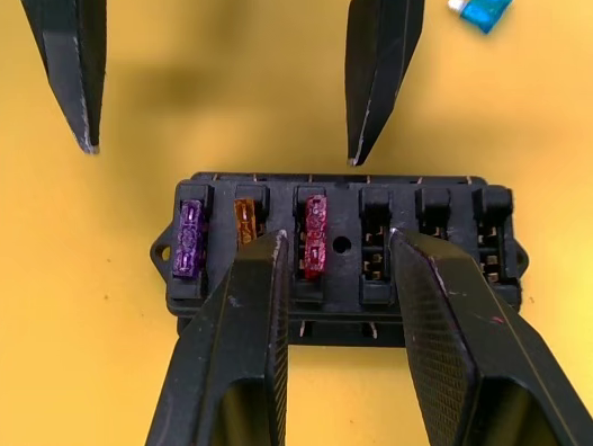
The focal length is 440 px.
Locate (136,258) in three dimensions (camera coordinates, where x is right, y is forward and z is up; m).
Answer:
(-0.051, 0.140, -0.011)

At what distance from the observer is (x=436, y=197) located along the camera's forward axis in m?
0.112

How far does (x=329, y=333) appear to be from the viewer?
0.125 m

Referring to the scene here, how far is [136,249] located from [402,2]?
4.22 inches

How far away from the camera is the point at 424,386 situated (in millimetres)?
80

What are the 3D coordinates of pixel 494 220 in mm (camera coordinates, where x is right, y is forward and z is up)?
(51, 113, 1)

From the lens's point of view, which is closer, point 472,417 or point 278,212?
point 472,417

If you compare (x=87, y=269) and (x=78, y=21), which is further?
(x=87, y=269)

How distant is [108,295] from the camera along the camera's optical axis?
0.138 m

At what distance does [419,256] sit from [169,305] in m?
0.066

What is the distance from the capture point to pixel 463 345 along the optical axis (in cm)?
6.3

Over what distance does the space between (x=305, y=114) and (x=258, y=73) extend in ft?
0.076

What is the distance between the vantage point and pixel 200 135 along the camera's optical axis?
14.8 centimetres

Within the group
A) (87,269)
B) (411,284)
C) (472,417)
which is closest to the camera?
(472,417)

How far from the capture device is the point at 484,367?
60 millimetres

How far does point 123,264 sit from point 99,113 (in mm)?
48

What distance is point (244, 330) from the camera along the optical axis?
0.065 m

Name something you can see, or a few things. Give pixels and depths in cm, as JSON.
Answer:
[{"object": "fuse box", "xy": [334, 248], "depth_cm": 11.7}]
